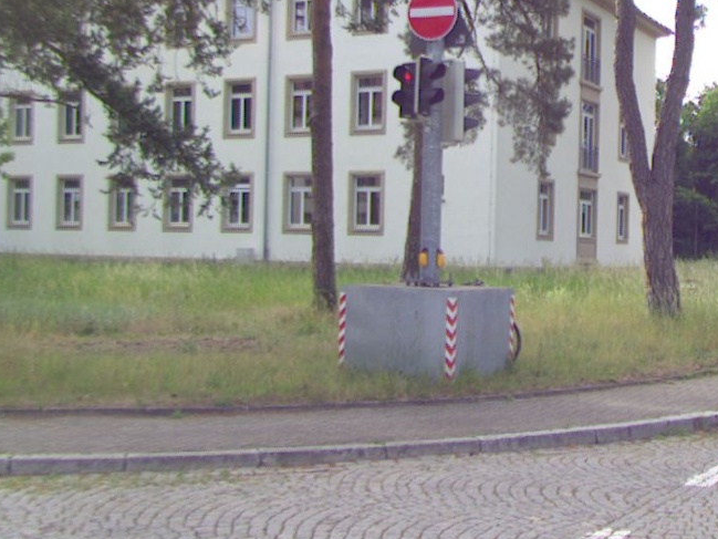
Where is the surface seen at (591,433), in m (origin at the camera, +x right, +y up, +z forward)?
(2.06, -1.39, 9.52)

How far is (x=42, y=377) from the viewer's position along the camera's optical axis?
437 inches

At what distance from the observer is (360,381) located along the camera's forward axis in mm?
10943

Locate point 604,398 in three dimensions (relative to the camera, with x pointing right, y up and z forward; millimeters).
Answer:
(2528, -1284, 11050)

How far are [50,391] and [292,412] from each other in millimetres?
2161

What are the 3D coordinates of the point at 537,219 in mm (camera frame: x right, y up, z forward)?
(6620, 1772, 39925)

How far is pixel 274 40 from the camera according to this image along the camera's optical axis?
4231 cm

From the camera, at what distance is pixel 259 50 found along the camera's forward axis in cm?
4271

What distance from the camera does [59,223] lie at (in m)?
48.7

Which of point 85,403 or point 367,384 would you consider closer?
point 85,403

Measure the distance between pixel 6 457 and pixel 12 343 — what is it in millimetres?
6020

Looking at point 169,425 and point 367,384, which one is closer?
point 169,425

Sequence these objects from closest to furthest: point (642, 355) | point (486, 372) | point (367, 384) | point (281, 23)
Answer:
point (367, 384), point (486, 372), point (642, 355), point (281, 23)

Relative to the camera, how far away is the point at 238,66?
142ft

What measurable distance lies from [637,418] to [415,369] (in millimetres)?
2502

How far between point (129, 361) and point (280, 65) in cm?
3125

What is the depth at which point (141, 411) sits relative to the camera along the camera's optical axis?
1003 cm

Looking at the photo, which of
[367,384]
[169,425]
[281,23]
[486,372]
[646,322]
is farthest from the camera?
[281,23]

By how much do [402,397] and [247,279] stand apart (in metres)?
18.7

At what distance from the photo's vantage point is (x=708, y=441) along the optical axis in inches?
362

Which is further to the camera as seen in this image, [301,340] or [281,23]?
[281,23]

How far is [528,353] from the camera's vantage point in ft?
43.7

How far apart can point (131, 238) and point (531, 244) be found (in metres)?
16.7
